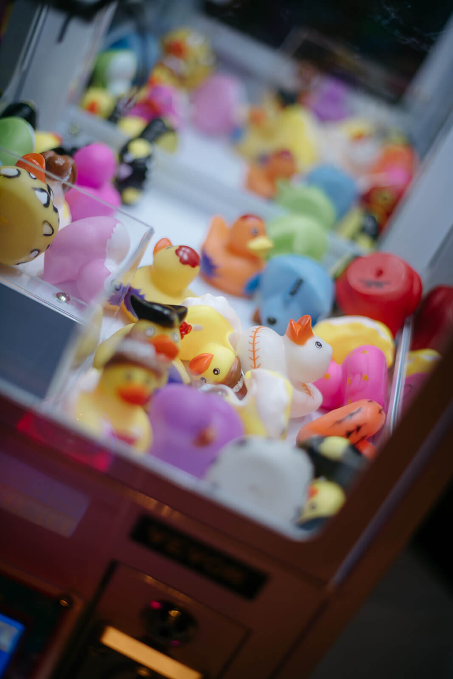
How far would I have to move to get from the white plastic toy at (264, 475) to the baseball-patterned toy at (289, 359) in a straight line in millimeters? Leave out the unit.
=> 94
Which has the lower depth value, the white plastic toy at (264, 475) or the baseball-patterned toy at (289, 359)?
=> white plastic toy
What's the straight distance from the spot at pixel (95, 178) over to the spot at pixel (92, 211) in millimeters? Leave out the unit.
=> 110
